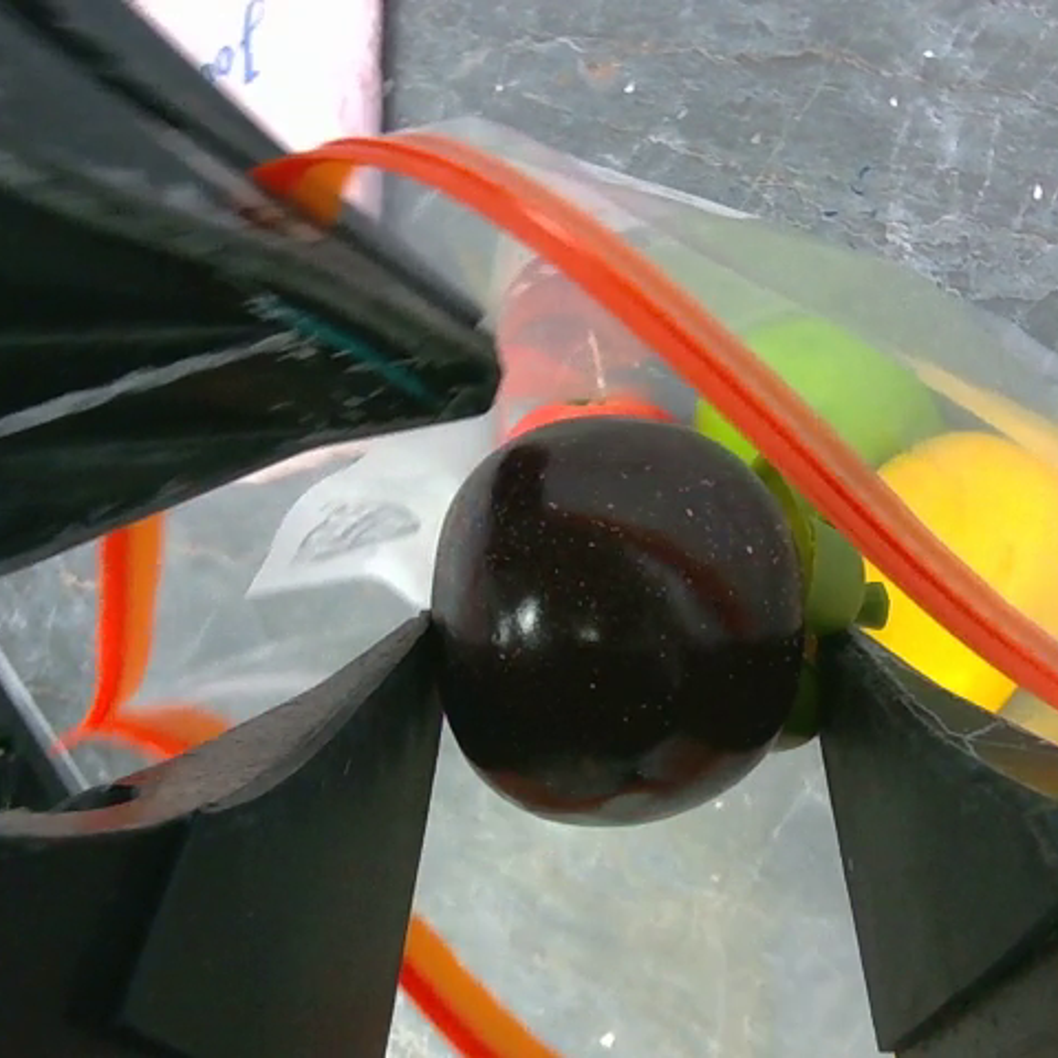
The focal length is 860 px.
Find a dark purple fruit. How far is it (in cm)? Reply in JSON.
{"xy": [620, 589], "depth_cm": 11.7}
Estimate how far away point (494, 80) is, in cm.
42.8
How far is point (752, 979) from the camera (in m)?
0.304
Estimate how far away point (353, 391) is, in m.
0.116
